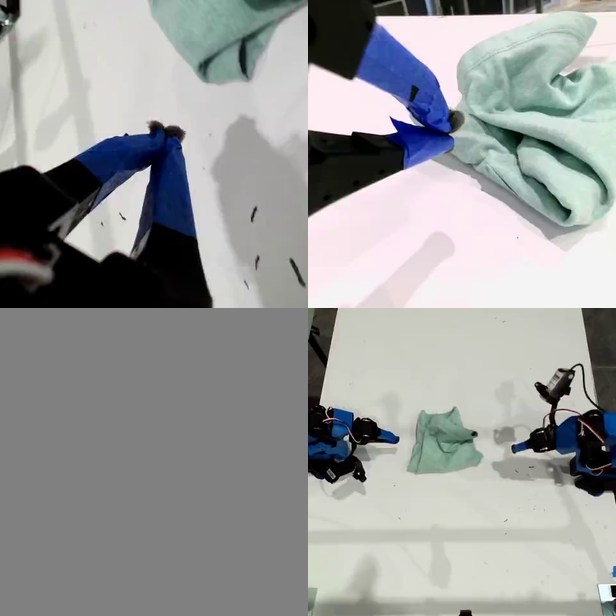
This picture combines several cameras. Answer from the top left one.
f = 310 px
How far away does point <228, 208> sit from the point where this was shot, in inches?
9.6 in

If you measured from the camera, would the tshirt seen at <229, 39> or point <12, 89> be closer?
The tshirt seen at <229, 39>

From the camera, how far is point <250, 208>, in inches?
9.2 in

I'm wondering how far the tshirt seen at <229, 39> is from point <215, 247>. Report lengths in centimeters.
16.2 cm

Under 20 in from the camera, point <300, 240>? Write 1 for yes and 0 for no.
1

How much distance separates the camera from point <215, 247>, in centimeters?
25.0 cm

